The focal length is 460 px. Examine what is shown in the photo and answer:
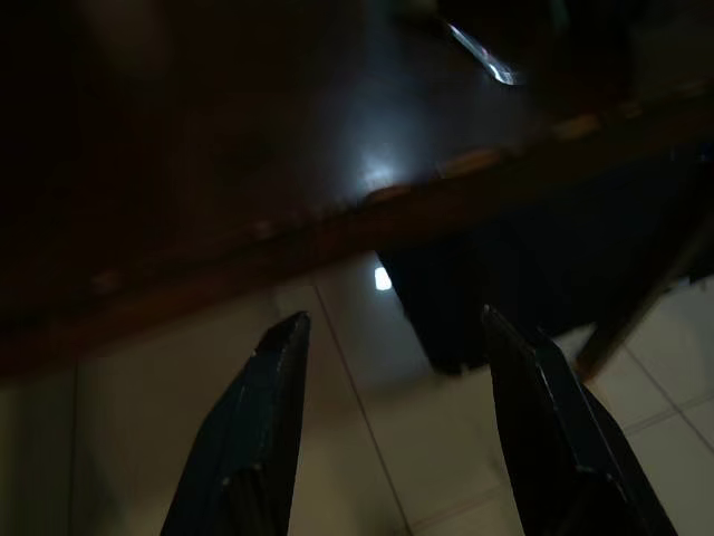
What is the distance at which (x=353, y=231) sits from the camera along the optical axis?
0.791 ft

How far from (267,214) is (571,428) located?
20.5 centimetres

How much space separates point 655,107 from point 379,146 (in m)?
0.17

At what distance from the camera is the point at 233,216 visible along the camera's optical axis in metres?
0.25

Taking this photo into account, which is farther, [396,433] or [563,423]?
[396,433]

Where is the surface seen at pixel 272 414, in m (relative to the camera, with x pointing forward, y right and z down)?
(0.075, -0.014, 0.024)

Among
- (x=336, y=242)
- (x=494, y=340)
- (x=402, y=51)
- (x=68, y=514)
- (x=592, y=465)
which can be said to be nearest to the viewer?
(x=592, y=465)

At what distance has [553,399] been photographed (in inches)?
2.98

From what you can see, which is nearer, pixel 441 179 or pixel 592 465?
pixel 592 465

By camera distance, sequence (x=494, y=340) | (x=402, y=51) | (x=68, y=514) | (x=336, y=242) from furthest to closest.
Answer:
(x=68, y=514) > (x=402, y=51) > (x=336, y=242) > (x=494, y=340)

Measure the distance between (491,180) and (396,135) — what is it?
69mm

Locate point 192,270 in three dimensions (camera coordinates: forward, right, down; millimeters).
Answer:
(228, -84, 2)

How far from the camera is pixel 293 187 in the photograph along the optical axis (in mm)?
264

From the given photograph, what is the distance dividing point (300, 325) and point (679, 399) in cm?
100.6

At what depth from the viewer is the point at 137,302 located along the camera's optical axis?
0.720ft

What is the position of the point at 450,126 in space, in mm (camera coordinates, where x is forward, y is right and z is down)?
(285, 57, -88)

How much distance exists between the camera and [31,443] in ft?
2.99

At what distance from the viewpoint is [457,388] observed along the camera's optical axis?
90.9 cm

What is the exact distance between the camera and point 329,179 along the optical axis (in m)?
0.27

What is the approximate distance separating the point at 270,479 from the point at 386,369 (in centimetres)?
90.7

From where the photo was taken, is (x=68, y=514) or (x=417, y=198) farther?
(x=68, y=514)

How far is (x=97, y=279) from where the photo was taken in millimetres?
231
